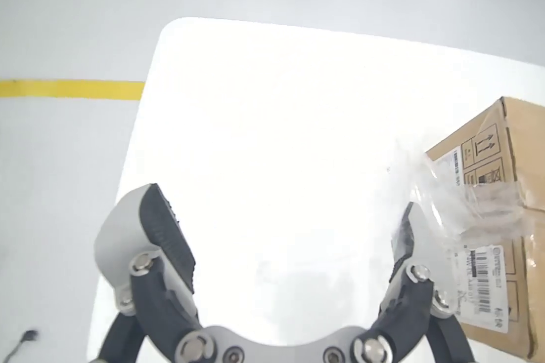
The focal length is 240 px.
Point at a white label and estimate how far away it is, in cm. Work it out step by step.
Pixel: (478, 270)
Edges: (477, 248), (483, 328)
Size in the image = √((483 − 477)² + (328 − 248)²) = 80 px
Physical size ≈ 7.8 cm
Depth = focal length × physical size ÷ size in the image = 240 × 7.8 ÷ 80 = 23.4 cm
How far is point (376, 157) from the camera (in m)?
0.353
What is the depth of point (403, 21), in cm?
132.1
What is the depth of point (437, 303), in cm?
7.8
